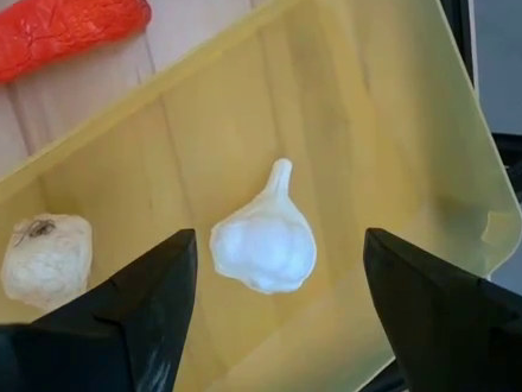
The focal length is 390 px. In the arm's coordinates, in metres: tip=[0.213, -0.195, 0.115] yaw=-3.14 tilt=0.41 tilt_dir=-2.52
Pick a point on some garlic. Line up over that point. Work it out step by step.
Garlic: at (262, 246)
Where the gripper would land: (190, 187)
Offset right in the image ≈ 0.024 m
Offset up in the image ≈ -0.022 m
Image right, in the arm's axes = (cos(yaw), sin(yaw)) = (cos(-3.14), sin(-3.14)) = (-1.000, -0.002)
Image up, in the arm's axes = (-sin(yaw), cos(yaw)) = (0.002, -1.000)
Move = offset right · image right + offset up · image up = 0.024 · (-1.000, -0.002) + (-0.022) · (0.002, -1.000) = (-0.024, 0.022) m
New position = tip + move = (0.213, -0.195) + (-0.024, 0.022) = (0.189, -0.173) m
Distance to move = √((-0.024)² + 0.022²) = 0.033 m
Lined up before the move (within 0.02 m)? 0.033 ≥ 0.02, so no
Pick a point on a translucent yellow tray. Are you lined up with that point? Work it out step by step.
Translucent yellow tray: at (329, 86)
Where the gripper would land: (190, 187)
Offset right in the image ≈ 0.086 m
Offset up in the image ≈ 0.061 m
Image right, in the arm's axes = (cos(yaw), sin(yaw)) = (cos(-3.14), sin(-3.14)) = (-1.000, -0.002)
Image up, in the arm's axes = (-sin(yaw), cos(yaw)) = (0.002, -1.000)
Move = offset right · image right + offset up · image up = 0.086 · (-1.000, -0.002) + 0.061 · (0.002, -1.000) = (-0.086, -0.061) m
New position = tip + move = (0.213, -0.195) + (-0.086, -0.061) = (0.127, -0.256) m
Distance to move = √((-0.086)² + (-0.061)²) = 0.105 m
Lined up (within 0.02 m)? 0.105 ≥ 0.02, so no
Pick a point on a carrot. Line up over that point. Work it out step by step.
Carrot: at (87, 11)
Where the gripper would land: (190, 187)
Offset right in the image ≈ -0.051 m
Offset up in the image ≈ 0.082 m
Image right, in the arm's axes = (cos(yaw), sin(yaw)) = (cos(-3.14), sin(-3.14)) = (-1.000, -0.002)
Image up, in the arm's axes = (-sin(yaw), cos(yaw)) = (0.002, -1.000)
Move = offset right · image right + offset up · image up = -0.051 · (-1.000, -0.002) + 0.082 · (0.002, -1.000) = (0.051, -0.082) m
New position = tip + move = (0.213, -0.195) + (0.051, -0.082) = (0.264, -0.277) m
Distance to move = √(0.051² + (-0.082)²) = 0.097 m
Lined up before the move (within 0.02 m)? 0.097 ≥ 0.02, so no
